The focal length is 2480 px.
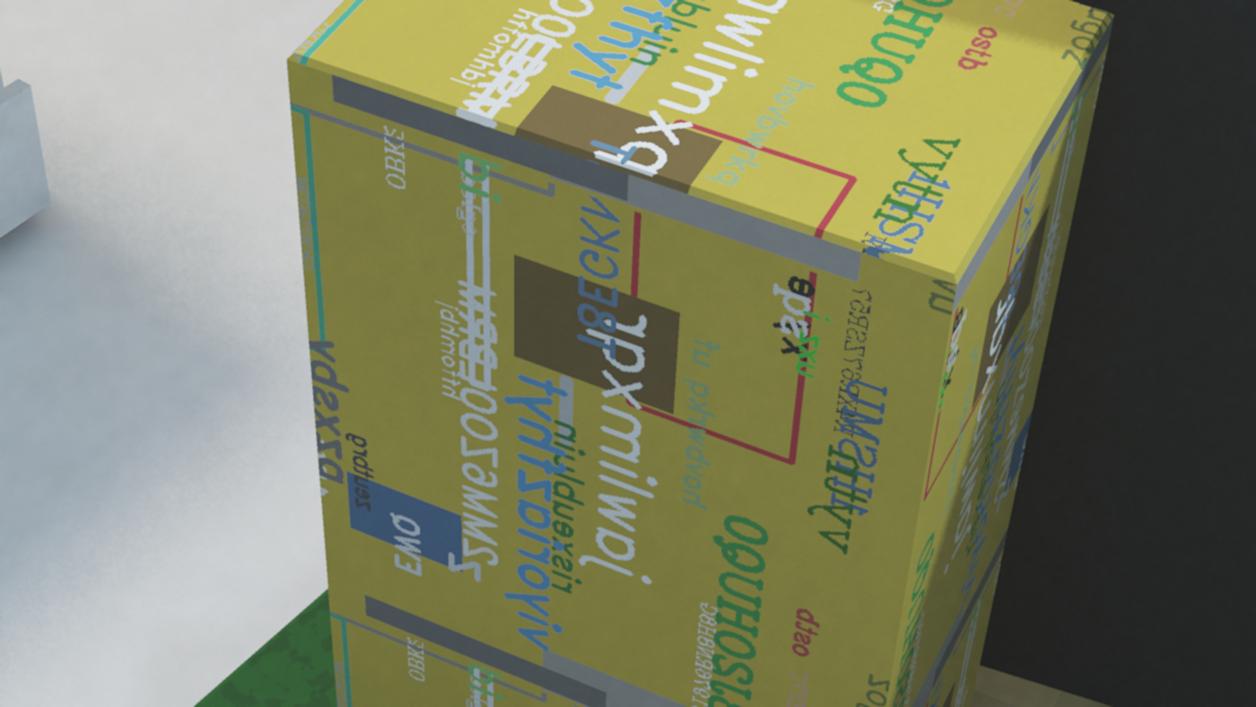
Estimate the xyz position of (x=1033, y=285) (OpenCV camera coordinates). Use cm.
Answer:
(5.7, -1.0, 34.9)

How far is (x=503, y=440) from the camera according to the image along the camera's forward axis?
1.159 feet

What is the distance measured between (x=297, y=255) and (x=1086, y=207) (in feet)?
4.48

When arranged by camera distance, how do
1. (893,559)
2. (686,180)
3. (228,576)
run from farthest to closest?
1. (228,576)
2. (893,559)
3. (686,180)

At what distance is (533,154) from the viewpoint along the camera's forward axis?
1.032 ft

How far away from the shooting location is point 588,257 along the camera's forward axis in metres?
0.32

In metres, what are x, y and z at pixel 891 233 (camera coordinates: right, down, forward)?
(0.032, -0.015, 0.301)

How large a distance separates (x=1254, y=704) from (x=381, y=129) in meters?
0.21

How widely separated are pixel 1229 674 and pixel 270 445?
46.96 inches

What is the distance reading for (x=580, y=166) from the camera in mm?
312

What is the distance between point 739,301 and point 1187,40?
0.09 m

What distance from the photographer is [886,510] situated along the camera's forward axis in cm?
32.7

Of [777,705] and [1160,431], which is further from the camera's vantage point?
[1160,431]

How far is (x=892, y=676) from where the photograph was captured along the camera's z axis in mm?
349

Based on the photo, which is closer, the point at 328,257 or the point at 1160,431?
the point at 328,257

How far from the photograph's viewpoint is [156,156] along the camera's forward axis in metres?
1.79

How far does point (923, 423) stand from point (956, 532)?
0.05m

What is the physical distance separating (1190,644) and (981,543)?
73 mm

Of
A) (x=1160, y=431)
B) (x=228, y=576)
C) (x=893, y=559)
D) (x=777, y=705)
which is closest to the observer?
(x=893, y=559)

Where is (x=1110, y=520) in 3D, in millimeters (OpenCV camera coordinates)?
(83, 29, 427)

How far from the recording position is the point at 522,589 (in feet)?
1.23

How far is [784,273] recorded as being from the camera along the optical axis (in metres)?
0.31

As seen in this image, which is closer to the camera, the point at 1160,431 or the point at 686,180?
the point at 686,180
